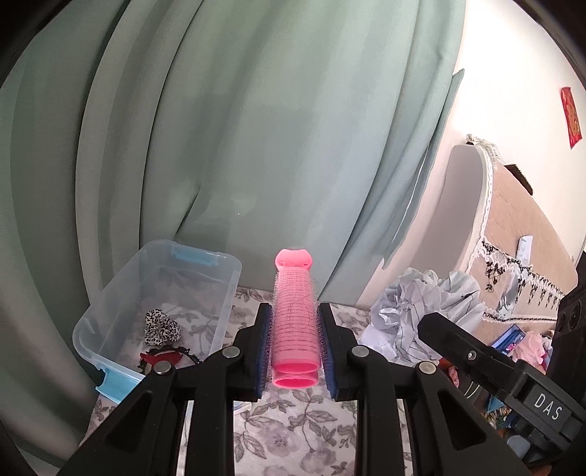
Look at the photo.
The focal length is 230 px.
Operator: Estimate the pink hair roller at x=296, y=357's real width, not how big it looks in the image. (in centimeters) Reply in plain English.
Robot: The real-world width of the pink hair roller at x=296, y=357 is close to 2.2 cm.
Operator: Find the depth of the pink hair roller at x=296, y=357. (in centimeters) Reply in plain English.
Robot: The pink hair roller at x=296, y=357 is at a depth of 9.0 cm.
